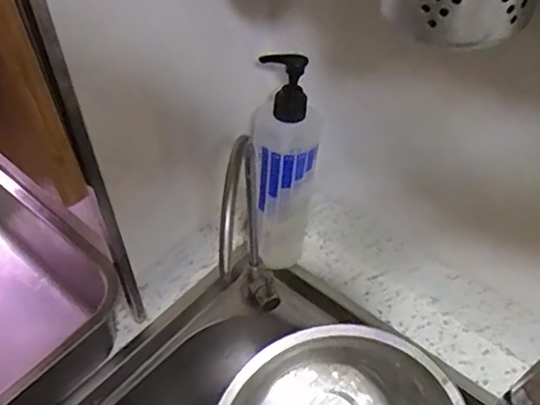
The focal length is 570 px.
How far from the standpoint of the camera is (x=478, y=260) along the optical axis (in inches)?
21.72

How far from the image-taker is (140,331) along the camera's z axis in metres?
0.595

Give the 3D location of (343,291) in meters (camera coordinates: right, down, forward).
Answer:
(0.080, 0.097, 0.627)

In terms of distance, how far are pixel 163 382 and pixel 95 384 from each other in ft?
0.225

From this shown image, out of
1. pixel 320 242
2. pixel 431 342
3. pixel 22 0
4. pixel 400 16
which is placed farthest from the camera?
pixel 320 242

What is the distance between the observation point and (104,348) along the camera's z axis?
1.852 feet

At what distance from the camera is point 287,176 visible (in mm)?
544

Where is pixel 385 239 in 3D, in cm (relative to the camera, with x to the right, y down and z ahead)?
(12.3, 3.9, 61.1)

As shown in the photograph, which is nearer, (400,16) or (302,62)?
(400,16)

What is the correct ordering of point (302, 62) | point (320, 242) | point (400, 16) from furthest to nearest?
point (320, 242) > point (302, 62) > point (400, 16)

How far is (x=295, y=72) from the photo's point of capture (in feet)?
1.623

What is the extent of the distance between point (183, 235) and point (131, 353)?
5.19 inches

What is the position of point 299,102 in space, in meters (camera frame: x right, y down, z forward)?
(0.027, -0.091, 0.520)

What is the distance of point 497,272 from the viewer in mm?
543

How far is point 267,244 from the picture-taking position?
59.8 centimetres

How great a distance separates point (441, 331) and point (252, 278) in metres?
0.203

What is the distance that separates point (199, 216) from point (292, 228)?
0.098 metres

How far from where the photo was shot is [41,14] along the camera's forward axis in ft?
1.127

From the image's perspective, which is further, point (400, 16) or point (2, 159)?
point (2, 159)

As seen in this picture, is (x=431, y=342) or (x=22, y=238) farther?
(x=22, y=238)

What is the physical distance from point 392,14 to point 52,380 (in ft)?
1.462

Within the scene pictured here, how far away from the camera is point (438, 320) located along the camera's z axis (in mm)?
600

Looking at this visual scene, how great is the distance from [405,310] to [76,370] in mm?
340
